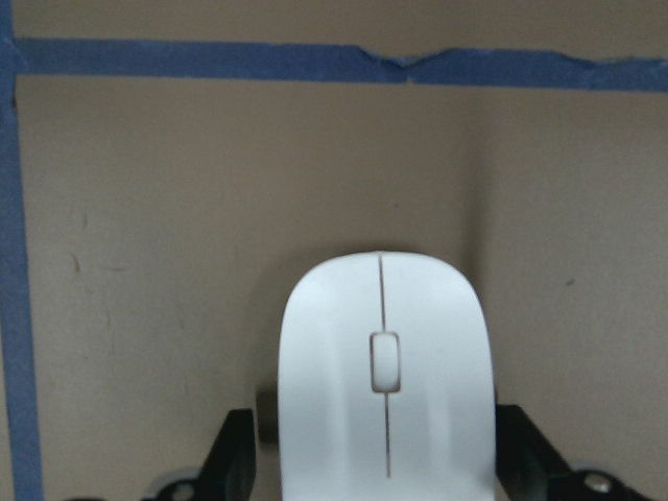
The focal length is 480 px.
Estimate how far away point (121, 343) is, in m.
0.153
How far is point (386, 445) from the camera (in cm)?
12.7
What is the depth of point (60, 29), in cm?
13.8
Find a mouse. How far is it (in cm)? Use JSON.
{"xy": [386, 386], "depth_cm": 12.7}
